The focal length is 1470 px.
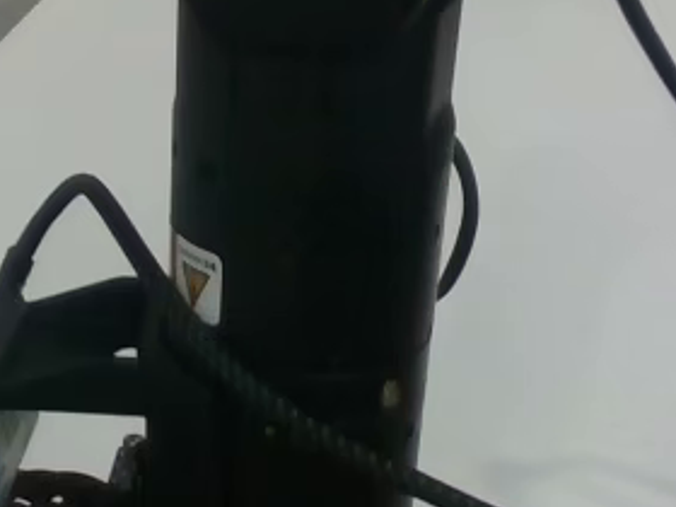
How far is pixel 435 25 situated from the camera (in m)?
0.286

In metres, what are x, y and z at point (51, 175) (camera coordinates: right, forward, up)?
(-0.141, 0.734, 0.039)

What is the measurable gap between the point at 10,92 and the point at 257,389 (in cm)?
49.3

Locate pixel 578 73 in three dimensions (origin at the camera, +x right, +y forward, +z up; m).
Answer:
(0.122, 0.777, 0.091)

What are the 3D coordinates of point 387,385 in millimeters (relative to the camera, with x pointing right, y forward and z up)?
(11, 330, -29)

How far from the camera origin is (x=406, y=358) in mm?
330

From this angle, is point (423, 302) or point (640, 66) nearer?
point (423, 302)

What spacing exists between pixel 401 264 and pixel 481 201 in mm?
404

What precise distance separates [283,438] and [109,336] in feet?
0.177

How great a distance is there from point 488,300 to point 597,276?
2.02 inches

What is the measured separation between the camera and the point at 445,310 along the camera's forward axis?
0.668 metres

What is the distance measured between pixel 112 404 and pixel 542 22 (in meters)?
0.512

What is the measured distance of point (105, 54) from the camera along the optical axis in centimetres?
79.7

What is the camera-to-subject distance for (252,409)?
1.064 feet

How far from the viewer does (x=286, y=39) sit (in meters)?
0.278

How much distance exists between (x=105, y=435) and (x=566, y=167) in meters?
0.263

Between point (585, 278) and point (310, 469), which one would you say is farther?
point (585, 278)

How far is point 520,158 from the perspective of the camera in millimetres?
735

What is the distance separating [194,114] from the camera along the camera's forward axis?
0.988 feet

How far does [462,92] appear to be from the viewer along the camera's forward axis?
0.770 meters
